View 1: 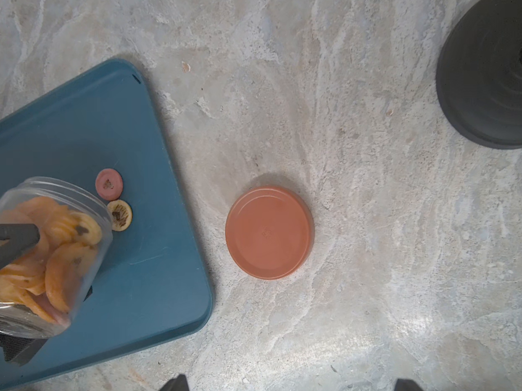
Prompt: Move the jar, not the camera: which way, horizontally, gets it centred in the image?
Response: right

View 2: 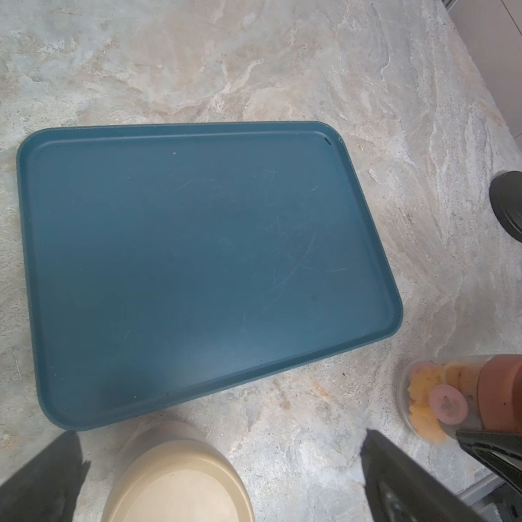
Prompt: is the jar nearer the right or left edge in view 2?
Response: right

